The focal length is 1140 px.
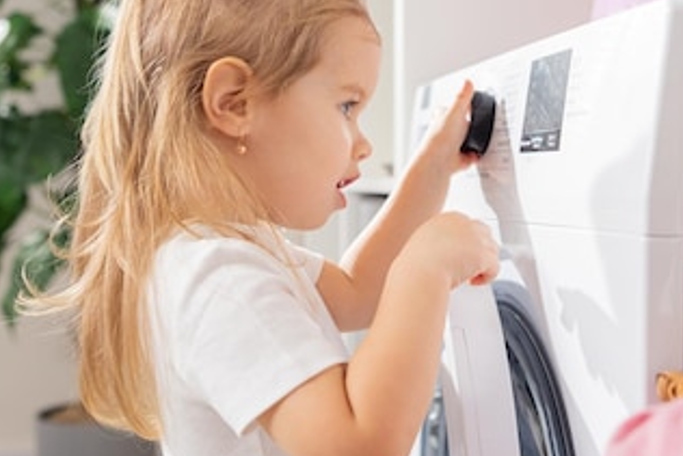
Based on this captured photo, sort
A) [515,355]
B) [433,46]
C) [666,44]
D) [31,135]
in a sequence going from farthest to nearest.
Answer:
[31,135]
[433,46]
[515,355]
[666,44]

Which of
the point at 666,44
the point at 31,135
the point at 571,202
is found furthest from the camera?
the point at 31,135

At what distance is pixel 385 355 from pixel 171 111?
269 mm

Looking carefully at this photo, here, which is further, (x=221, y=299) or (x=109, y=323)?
(x=109, y=323)

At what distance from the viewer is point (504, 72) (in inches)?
36.5

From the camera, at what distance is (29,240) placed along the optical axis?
2289 mm

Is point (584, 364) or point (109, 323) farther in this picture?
point (109, 323)

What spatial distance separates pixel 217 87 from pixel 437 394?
0.38 m

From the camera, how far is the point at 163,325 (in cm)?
85

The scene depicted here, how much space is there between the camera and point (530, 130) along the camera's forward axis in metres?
0.84

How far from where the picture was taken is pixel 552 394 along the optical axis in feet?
2.68

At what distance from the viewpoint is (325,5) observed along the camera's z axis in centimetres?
90

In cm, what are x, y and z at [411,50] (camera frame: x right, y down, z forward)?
(8, -20, 128)

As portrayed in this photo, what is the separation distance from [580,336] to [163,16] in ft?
1.35

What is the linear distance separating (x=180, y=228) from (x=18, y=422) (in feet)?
7.06

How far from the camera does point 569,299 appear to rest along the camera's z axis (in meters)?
0.76

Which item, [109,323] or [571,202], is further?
[109,323]

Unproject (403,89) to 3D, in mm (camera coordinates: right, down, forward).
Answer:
(69, -155, 1282)

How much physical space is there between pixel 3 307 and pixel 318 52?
1.78 meters

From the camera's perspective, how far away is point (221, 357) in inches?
30.1

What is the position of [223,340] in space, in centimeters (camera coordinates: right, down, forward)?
(-8, 7, 77)

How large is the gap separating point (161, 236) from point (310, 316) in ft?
0.48

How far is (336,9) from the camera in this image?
905 mm
